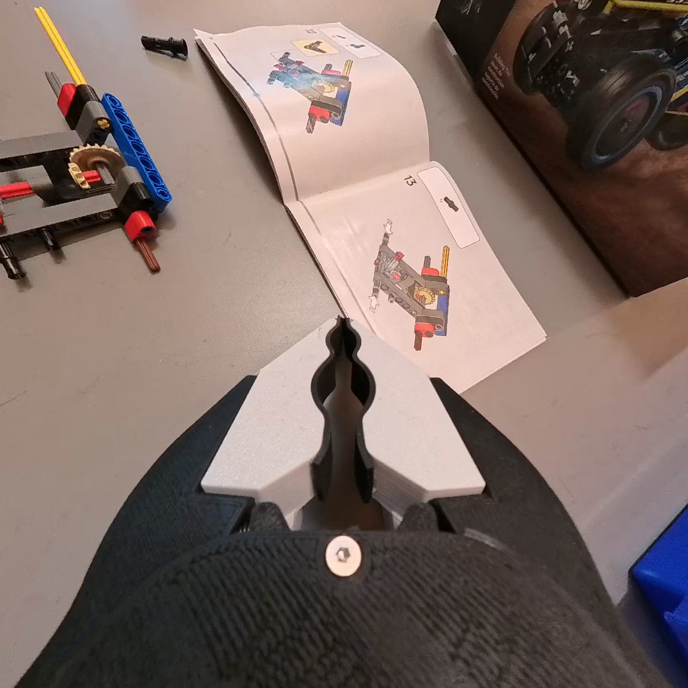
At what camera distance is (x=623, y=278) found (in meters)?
0.19

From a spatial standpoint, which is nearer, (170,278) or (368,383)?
(368,383)

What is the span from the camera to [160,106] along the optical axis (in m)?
0.17

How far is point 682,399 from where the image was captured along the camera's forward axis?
185 millimetres

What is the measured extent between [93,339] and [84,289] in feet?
0.08

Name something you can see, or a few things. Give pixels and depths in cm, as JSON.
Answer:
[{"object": "black pin", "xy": [164, 44], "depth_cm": 17.6}, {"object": "open instruction booklet", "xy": [373, 206], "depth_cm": 17.6}]

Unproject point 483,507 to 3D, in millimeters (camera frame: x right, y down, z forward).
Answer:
(28, 33, 60)

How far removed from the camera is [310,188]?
0.556 feet

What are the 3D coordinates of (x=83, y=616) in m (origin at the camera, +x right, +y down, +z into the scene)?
(-0.040, 0.042, 0.045)

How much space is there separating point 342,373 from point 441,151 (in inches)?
6.61

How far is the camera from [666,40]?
5.54 inches

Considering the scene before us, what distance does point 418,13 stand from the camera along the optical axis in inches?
9.44

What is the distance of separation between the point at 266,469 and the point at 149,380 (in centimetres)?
9.4

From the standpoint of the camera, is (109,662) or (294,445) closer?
(109,662)

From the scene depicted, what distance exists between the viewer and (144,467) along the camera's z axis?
121mm

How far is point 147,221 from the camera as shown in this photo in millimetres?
136

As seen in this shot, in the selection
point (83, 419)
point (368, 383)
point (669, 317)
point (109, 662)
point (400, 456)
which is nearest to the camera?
point (109, 662)

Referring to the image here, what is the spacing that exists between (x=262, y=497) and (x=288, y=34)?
10.60 inches
